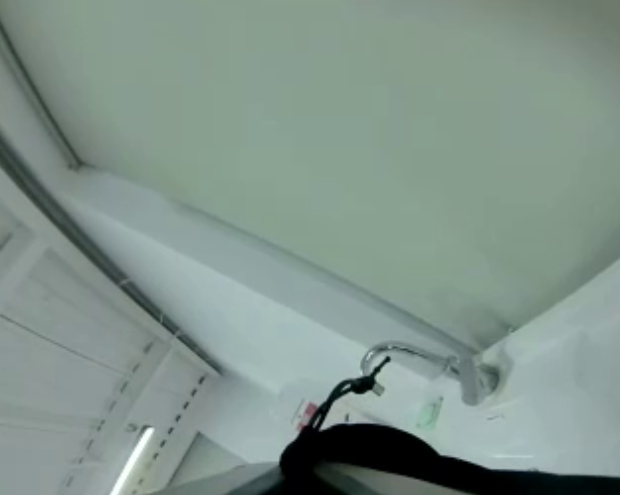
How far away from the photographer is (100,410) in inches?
88.33

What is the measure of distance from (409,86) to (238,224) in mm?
673

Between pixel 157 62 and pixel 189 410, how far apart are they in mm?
4691

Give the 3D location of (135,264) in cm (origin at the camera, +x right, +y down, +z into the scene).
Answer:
(-91.4, 6.2, 145.4)

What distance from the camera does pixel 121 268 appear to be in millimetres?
1801

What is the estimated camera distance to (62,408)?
180.1 centimetres

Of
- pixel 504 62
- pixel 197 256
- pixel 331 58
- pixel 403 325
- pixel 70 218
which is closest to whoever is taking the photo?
pixel 504 62

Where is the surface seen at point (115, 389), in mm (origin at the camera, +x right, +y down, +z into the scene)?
(-1925, 1314, 2407)

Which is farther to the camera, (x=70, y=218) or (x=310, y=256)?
(x=70, y=218)

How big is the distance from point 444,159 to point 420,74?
0.139 m

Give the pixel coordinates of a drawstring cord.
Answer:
(359,385)

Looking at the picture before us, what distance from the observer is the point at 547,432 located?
358 millimetres

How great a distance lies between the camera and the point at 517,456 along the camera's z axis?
0.435 metres

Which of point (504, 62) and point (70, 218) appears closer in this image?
point (504, 62)

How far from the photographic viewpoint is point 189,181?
2.953 feet

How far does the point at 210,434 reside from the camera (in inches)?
149.43

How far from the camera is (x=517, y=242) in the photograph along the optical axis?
491mm

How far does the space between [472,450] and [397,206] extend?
59.4cm
